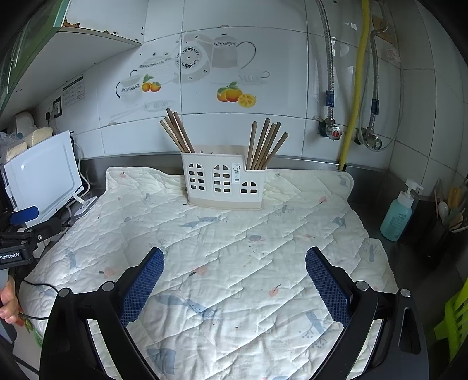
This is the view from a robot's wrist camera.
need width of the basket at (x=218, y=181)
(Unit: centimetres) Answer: 18.7 cm
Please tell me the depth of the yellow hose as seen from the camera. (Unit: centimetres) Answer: 34.6 cm
